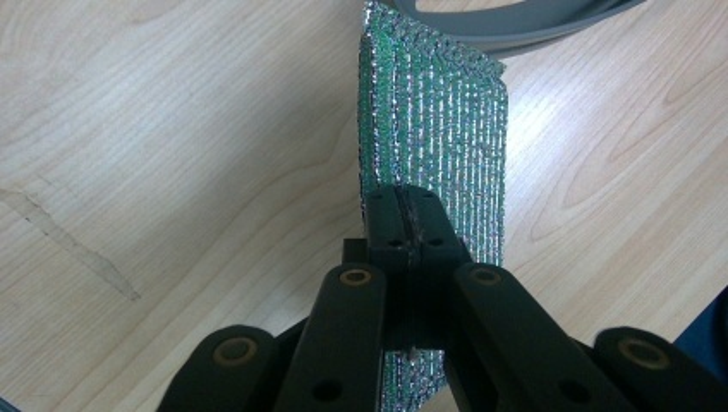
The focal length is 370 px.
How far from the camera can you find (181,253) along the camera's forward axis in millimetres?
191

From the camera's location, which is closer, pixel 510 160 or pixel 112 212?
pixel 112 212

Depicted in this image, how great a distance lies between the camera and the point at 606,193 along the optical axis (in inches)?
8.80

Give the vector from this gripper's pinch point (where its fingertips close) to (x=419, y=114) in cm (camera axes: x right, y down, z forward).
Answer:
(1.0, -4.0, 1.7)

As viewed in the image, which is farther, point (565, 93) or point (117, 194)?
point (565, 93)

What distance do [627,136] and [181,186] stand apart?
0.833 feet

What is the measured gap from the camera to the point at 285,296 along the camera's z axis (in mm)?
201

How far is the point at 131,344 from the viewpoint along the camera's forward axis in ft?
0.630

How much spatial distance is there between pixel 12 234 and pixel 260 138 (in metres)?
0.126

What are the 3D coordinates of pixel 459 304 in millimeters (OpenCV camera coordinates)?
(18, 19, 72)

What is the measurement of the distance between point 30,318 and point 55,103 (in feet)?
0.349

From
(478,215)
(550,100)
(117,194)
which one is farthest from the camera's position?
(550,100)

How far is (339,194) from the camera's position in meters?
0.200

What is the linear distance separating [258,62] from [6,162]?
127 mm

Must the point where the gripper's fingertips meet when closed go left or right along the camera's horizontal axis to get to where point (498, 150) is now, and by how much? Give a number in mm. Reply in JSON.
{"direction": "right", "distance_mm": 51}

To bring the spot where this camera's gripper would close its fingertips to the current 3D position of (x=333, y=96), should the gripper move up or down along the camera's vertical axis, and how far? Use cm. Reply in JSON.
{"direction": "up", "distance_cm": 6.4}

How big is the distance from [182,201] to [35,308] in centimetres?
8.9

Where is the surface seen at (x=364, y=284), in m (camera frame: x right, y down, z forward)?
(0.000, 0.015, 0.072)

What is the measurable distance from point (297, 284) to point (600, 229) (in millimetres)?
183

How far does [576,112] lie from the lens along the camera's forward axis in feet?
0.704

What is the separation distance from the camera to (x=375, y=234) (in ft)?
0.285

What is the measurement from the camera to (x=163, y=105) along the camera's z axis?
0.597 ft

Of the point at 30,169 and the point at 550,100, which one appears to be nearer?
the point at 30,169

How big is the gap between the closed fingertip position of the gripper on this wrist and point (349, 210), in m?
0.090

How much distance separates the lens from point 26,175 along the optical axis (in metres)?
0.177

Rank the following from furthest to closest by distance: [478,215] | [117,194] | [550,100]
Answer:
1. [550,100]
2. [117,194]
3. [478,215]

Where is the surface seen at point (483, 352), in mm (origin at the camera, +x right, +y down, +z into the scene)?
(19, 24, 61)
